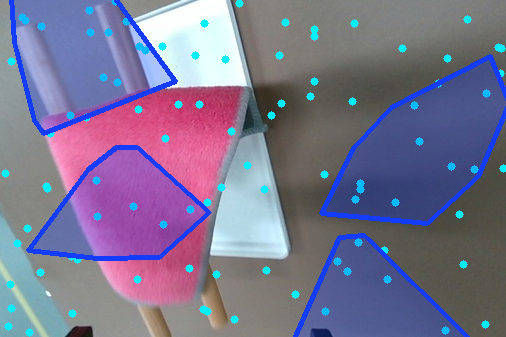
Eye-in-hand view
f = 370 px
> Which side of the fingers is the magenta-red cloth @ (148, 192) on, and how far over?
left: 1.6 inches
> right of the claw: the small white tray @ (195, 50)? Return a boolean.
false
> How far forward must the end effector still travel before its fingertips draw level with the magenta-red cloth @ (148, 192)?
3.1 inches
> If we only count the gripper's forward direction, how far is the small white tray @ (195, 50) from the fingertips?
6.2 inches
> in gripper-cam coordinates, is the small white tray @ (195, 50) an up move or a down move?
up
